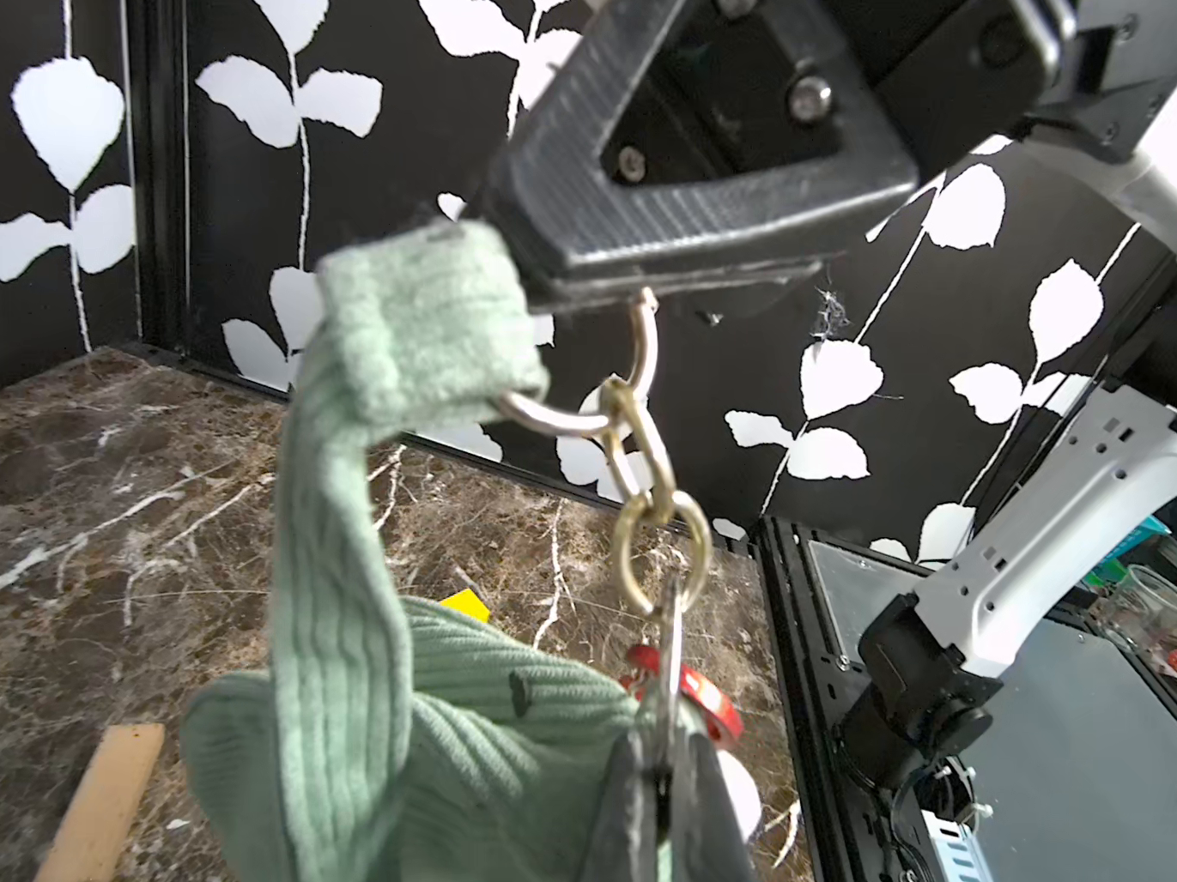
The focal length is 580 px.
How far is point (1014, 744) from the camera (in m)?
0.57
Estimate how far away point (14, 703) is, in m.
0.31
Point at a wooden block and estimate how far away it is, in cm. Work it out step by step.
Position in the image: (98, 812)
Endpoints: (70, 802), (129, 830)
Apparent size = sqrt((129 - 70)**2 + (830 - 802)**2) = 65 px
Actual size ~ 3.2 cm
Depth = focal length * actual size / apparent size = 580 * 3.2 / 65 = 28.6 cm
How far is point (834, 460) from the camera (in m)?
0.72
